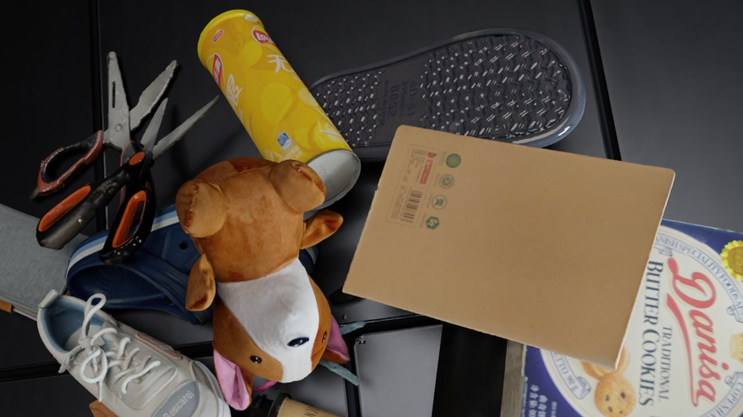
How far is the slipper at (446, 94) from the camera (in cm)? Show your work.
Edges: (318, 103), (583, 80)
Real size across the line of sight ~ 23.7 cm
Size in the image = sqrt((583 - 318)**2 + (103 - 80)**2) = 266 px
Focal length ~ 740 px
Depth = focal length * real size / size in the image = 740 * 23.7 / 266 = 65.9 cm
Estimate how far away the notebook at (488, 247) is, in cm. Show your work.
Edges: (374, 193), (645, 271)
Real size across the line of sight ~ 21.1 cm
Size in the image = sqrt((645 - 374)**2 + (271 - 193)**2) = 282 px
Depth = focal length * real size / size in the image = 740 * 21.1 / 282 = 55.4 cm
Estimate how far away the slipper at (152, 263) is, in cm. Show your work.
Edges: (70, 257), (199, 257)
Real size across the line of sight ~ 11.9 cm
Size in the image = 199 - 70 = 129 px
Depth = focal length * real size / size in the image = 740 * 11.9 / 129 = 68.3 cm
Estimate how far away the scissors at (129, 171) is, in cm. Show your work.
Edges: (59, 249), (218, 97)
Real size across the line of sight ~ 21.0 cm
Size in the image = sqrt((218 - 59)**2 + (249 - 97)**2) = 220 px
Depth = focal length * real size / size in the image = 740 * 21.0 / 220 = 70.6 cm
